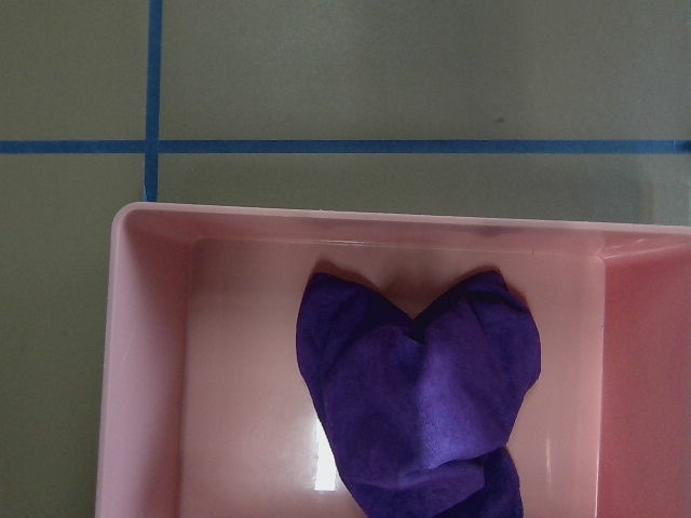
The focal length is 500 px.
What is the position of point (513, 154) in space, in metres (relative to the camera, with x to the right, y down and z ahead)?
(0.124, -0.077, 0.373)

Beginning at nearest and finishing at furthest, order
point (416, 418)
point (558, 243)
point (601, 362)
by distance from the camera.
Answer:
point (416, 418)
point (558, 243)
point (601, 362)

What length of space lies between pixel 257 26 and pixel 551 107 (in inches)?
9.04

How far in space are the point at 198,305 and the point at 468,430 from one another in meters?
0.207

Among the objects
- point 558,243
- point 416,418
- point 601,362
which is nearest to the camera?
point 416,418

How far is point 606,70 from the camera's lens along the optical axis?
0.373 metres

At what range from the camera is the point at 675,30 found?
37.2 cm

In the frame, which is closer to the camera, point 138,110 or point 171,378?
point 171,378

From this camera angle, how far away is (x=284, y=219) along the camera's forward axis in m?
0.284

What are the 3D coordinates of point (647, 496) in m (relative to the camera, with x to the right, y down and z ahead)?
(0.190, 0.152, 0.314)

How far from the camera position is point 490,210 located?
372 millimetres

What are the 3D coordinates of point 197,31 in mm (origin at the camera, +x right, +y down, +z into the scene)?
(-114, -172, 380)

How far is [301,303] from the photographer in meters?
0.361

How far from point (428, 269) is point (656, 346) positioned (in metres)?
0.153

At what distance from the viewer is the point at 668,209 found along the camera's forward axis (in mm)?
369

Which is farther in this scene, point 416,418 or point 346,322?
point 346,322

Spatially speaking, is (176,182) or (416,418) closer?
(416,418)

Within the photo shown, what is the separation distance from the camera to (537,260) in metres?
0.366

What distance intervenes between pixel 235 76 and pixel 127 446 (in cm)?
26.6

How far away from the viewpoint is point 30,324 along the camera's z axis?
1.238 feet

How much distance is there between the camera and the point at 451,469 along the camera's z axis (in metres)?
0.294

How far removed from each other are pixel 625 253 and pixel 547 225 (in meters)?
0.110

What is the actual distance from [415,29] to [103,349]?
13.24 inches
